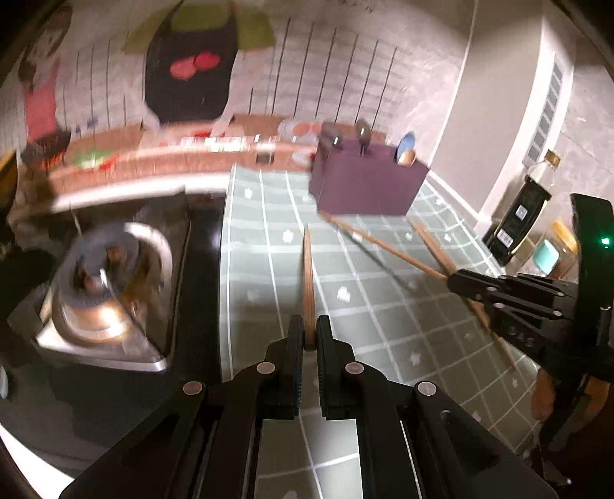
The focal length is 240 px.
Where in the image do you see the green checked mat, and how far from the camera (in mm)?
(268,238), 298 mm

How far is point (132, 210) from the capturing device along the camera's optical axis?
0.944 feet

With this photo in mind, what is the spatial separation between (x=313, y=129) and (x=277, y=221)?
0.213 meters

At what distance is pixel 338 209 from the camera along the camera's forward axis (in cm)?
36.0

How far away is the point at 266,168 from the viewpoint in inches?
16.69

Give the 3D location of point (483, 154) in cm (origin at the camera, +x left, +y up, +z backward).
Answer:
(-35.2, 21.1, -34.2)

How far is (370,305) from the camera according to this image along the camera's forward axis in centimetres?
25.4

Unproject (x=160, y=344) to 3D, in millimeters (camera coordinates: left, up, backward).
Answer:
(127, -73, -165)

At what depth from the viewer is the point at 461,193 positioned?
1.372 feet

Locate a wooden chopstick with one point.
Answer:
[307, 276]

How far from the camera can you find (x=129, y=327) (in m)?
0.169

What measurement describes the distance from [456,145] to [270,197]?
1.394 feet

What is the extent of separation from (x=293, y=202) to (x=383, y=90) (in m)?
0.291

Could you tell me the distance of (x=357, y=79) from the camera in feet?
1.104

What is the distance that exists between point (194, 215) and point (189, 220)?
0.019 meters

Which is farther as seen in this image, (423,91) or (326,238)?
(423,91)

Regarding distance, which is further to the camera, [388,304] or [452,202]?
[452,202]

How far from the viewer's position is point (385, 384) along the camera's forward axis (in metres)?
0.063

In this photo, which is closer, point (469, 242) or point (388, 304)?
point (388, 304)
